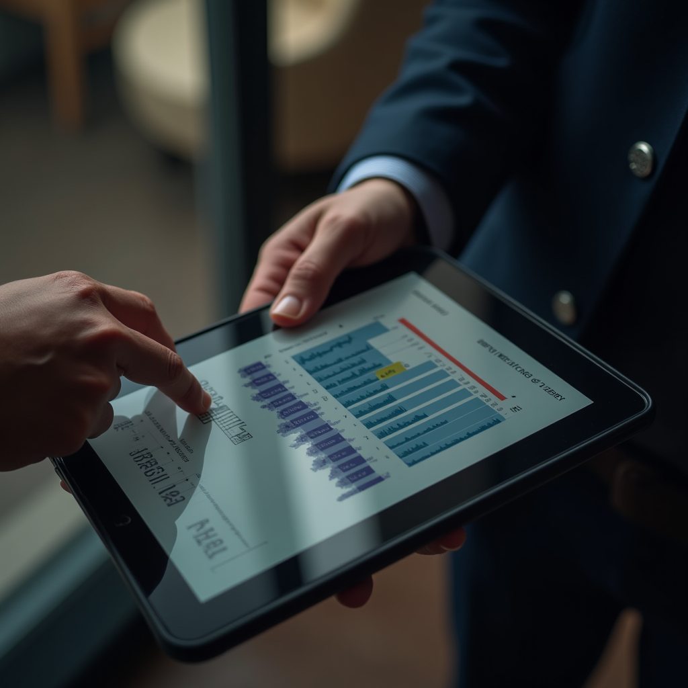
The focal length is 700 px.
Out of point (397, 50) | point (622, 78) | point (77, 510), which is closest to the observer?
point (622, 78)

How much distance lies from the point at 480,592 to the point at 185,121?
52.9 inches

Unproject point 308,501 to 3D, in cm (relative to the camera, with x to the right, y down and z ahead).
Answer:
(-2, 10, 44)

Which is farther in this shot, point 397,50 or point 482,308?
point 397,50

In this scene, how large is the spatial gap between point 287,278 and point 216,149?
64 centimetres

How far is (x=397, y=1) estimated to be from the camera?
66.7 inches

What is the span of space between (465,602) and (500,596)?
54mm

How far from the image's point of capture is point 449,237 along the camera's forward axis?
645mm

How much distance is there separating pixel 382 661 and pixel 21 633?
1.84 feet

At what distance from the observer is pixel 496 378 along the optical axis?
50 cm

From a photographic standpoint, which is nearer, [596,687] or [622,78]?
[622,78]

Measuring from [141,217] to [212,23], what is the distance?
2.06 feet

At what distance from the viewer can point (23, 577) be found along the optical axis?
3.37 ft

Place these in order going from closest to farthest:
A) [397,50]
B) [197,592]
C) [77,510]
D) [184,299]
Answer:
[197,592], [77,510], [184,299], [397,50]

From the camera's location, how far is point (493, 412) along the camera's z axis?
481 mm

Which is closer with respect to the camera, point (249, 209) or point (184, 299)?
point (249, 209)

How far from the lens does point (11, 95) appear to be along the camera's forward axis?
1299 millimetres

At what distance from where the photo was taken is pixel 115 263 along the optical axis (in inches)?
55.7

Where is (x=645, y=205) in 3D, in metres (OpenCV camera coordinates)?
(0.22, -0.10, 0.52)

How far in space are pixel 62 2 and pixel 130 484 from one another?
1076mm

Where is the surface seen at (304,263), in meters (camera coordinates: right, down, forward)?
(-0.03, -0.06, 0.55)

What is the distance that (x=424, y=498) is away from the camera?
44 cm

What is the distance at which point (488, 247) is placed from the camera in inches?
28.4
